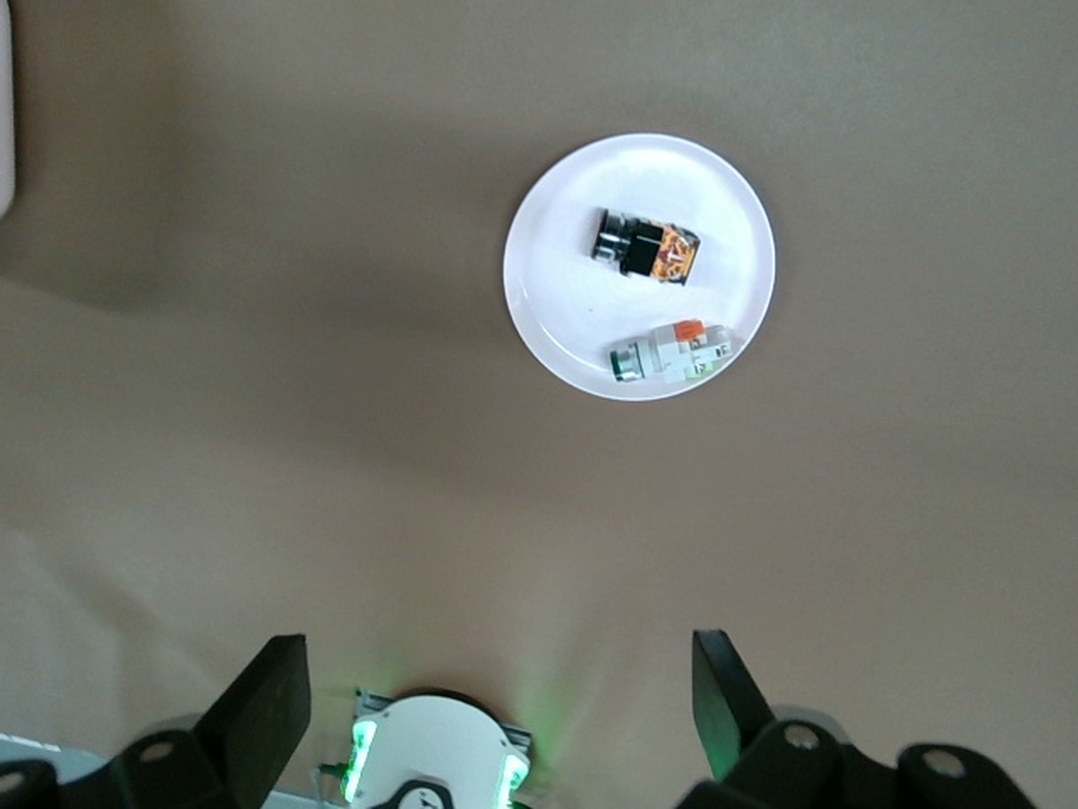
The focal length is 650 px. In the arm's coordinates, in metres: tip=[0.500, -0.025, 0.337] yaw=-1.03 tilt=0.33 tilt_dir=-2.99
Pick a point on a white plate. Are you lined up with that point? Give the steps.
White plate: pixel (575, 307)
Where the gripper would land: (583, 295)
Error right in the image ≈ -0.006 m
Error up in the image ≈ -0.009 m
Image right, in the arm's axes = (cos(yaw), sin(yaw)) = (cos(-1.03), sin(-1.03)) = (0.515, -0.857)
Image up, in the arm's axes = (-sin(yaw), cos(yaw)) = (0.857, 0.515)
Move = error right × image right + error up × image up = -0.006 × (0.515, -0.857) + (-0.009) × (0.857, 0.515) = (-0.011, 0.001) m
Target = tip + move = (0.500, -0.025) + (-0.011, 0.001) = (0.489, -0.024) m
Distance to move = √((-0.011)² + 0.001²) = 0.011 m
Lined up (within 0.02 m)? 0.011 < 0.02, so yes
